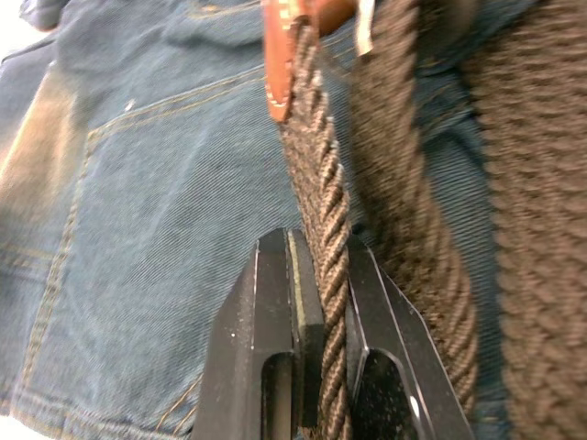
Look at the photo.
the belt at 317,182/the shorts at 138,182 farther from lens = the shorts
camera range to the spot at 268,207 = 123 mm
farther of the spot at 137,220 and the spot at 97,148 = the spot at 97,148
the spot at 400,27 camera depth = 82 mm
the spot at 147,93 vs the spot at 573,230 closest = the spot at 573,230
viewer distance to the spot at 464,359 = 72 mm
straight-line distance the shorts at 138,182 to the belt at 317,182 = 130 mm
